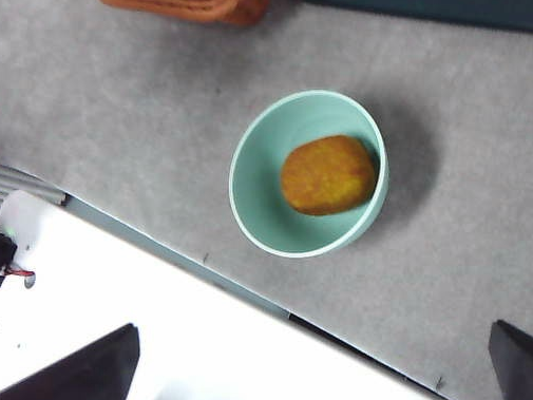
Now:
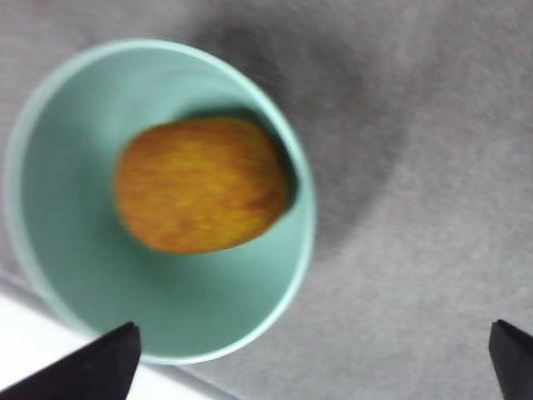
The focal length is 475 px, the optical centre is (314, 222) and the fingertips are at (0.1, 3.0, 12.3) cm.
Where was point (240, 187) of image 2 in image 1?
[347, 161]
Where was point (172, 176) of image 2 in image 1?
[313, 157]
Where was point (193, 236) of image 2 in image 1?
[320, 192]
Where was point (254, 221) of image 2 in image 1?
[355, 181]
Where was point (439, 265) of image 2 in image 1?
[475, 224]
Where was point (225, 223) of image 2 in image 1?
[338, 180]
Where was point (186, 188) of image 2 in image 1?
[319, 162]
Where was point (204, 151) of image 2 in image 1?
[331, 144]
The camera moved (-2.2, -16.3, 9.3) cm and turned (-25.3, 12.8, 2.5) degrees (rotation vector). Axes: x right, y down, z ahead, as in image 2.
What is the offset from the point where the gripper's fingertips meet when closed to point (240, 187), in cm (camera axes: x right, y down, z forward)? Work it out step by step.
Match in image 1: (347, 161)
Lens distortion: small
With the camera's turn undone = (347, 161) rotated by (25.3, -12.8, -2.5) degrees = (226, -84)
Shift in y = -84 - 187 = -271 px
Pixels from centre = -84 - 222 = -306 px
Depth = (focal length * move down - pixels from centre * move ahead) / shift = (475 * (-16.3) - (-306) * 9.3) / (-271) = (-7742.5 - (-2845.8)) / (-271) = -4896.7 / (-271) = 18.1 cm
Right of the camera = (x - centre x) * depth / focal length = (240 - 314) * 18.1 / 475 = -2.8 cm
Down from the camera = (y - centre y) * depth / focal length = (187 - 222) * 18.1 / 475 = -1.3 cm
From the fingertips = (right, down, depth) - fingertips = (-2.8, -1.3, 18.1) - (0.1, 3.0, 12.3) = (-2.9, -4.3, 5.8) cm
Between the fingers? no
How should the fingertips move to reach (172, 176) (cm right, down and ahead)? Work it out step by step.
Match in image 1: (313, 157)
Lens distortion: small
With the camera's turn undone = (313, 157) rotated by (25.3, -12.8, -2.5) degrees = (184, -92)
Shift in y = -92 - 176 = -268 px
Pixels from centre = -92 - 222 = -314 px
Depth = (focal length * move down - pixels from centre * move ahead) / shift = (475 * (-16.3) - (-314) * 9.3) / (-268) = (-7742.5 - (-2920.2)) / (-268) = -4822.3 / (-268) = 18.0 cm
Right of the camera = (x - centre x) * depth / focal length = (172 - 314) * 18.0 / 475 = -5.4 cm
Down from the camera = (y - centre y) * depth / focal length = (176 - 222) * 18.0 / 475 = -1.7 cm
From the fingertips = (right, down, depth) - fingertips = (-5.4, -1.7, 18.0) - (0.1, 3.0, 12.3) = (-5.5, -4.7, 5.7) cm
Between the fingers? no
